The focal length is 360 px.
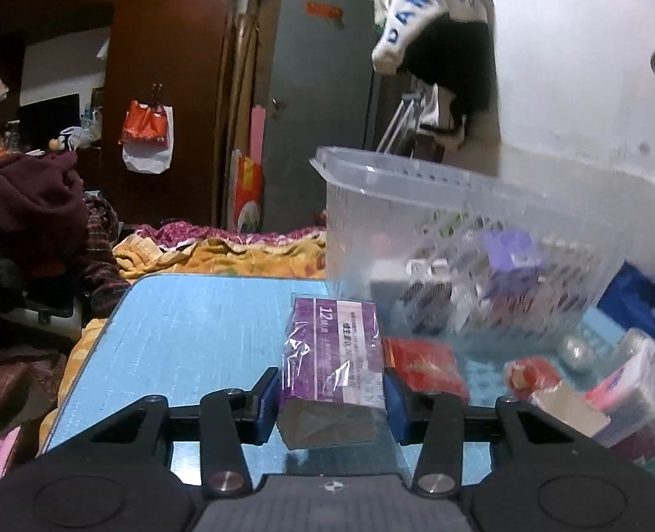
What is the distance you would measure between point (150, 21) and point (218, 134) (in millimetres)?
949

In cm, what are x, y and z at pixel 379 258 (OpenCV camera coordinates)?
(3.3, -0.5, 22.3)

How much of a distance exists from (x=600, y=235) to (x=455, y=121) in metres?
1.169

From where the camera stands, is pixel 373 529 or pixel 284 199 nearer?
pixel 373 529

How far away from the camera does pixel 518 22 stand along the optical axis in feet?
3.080

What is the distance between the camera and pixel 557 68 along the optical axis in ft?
2.682

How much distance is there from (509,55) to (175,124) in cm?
186.4

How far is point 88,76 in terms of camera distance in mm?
2027

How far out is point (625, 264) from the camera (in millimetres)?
602

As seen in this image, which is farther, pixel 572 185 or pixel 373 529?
pixel 572 185

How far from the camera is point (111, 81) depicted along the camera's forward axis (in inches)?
68.65

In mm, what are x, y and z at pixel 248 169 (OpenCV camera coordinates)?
(-542, -672, 2357)

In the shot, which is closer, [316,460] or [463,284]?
[316,460]

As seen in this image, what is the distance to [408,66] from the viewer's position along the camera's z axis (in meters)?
1.069

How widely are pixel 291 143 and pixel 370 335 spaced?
2.522 m

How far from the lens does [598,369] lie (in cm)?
25.8

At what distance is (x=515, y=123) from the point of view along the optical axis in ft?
3.436

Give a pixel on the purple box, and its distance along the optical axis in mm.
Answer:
(333,362), 133 mm
